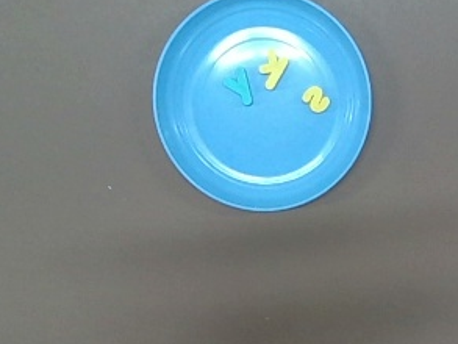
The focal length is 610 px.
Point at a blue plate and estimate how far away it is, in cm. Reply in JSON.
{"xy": [263, 105], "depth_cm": 56.4}
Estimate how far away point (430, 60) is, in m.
0.565
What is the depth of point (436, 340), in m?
0.631
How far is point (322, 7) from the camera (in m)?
0.552
